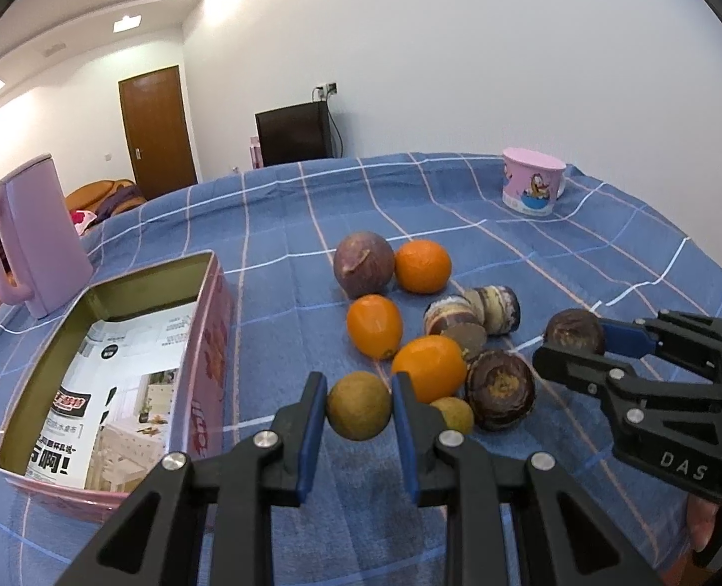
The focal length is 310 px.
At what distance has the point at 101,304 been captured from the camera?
21.5 centimetres

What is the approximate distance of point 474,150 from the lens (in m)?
1.086

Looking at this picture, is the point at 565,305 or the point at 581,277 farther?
the point at 581,277

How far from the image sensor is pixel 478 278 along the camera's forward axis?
0.249 meters

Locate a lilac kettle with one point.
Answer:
(27,237)

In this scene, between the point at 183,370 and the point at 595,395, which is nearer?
the point at 595,395

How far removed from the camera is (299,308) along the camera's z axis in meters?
0.232

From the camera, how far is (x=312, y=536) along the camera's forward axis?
9.7 centimetres

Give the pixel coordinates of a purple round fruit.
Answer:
[362,263]

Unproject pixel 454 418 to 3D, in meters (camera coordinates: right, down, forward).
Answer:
(0.042, 0.055, 0.123)

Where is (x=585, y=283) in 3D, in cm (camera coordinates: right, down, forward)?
(21.5, -1.1, 23.6)

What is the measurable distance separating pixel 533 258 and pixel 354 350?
0.663 feet

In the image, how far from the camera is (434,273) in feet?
0.739

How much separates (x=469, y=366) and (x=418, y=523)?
0.283 ft

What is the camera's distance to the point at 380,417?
105 mm

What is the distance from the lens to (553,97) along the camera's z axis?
73.0 cm

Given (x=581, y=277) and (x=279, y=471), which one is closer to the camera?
(x=279, y=471)

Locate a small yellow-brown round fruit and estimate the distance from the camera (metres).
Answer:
[358,404], 0.104 metres

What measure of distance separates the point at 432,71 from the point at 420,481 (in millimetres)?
1403

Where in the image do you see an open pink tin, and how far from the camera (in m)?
[206,362], 0.152 m

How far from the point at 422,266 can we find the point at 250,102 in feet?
8.747
